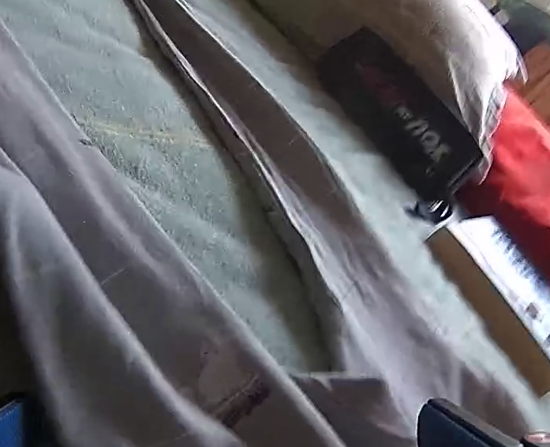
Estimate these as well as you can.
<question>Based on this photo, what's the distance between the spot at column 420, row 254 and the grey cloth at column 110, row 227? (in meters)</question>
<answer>0.342 meters.</answer>
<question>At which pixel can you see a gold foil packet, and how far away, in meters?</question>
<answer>This photo doesn't show any gold foil packet.</answer>
